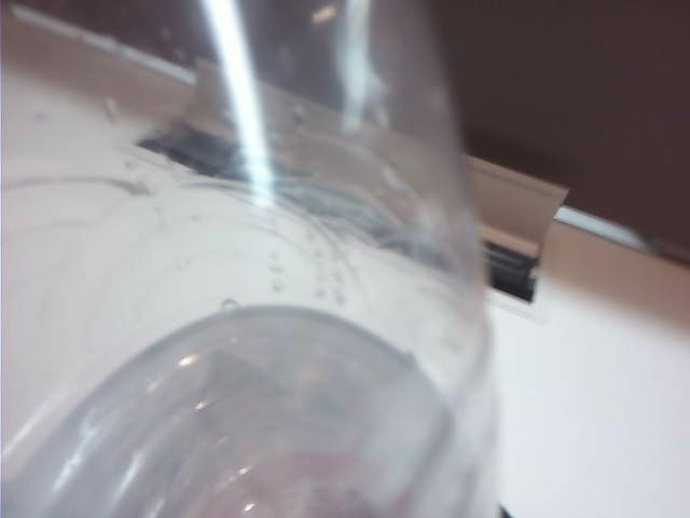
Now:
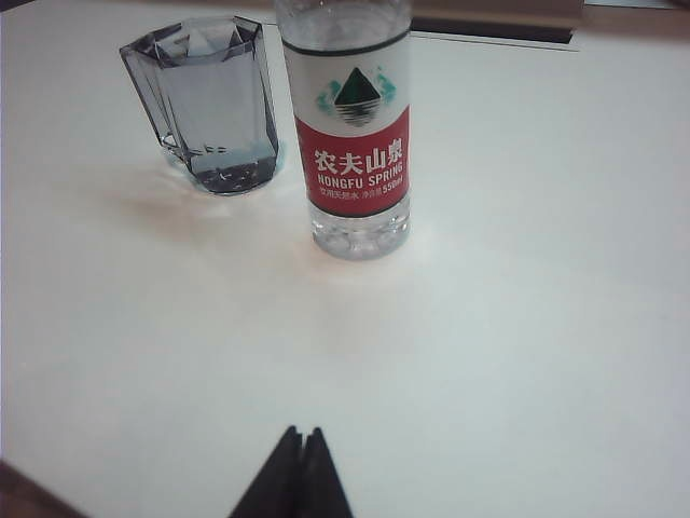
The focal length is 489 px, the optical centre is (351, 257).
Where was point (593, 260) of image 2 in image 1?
out of view
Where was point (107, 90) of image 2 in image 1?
out of view
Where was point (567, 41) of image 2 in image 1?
[531, 295]
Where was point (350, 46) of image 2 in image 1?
out of view
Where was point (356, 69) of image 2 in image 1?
out of view
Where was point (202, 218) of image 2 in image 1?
out of view
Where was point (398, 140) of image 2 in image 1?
out of view
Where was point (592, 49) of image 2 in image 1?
[563, 324]
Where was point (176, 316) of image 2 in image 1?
out of view
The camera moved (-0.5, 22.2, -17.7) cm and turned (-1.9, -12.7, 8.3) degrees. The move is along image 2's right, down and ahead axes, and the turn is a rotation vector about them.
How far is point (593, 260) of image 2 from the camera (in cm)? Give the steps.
In image 1: out of view, so can't triangulate
Depth by eye ≈ 28.2 cm
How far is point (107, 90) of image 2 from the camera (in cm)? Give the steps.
In image 1: out of view, so can't triangulate
Depth by eye ≈ 54.0 cm
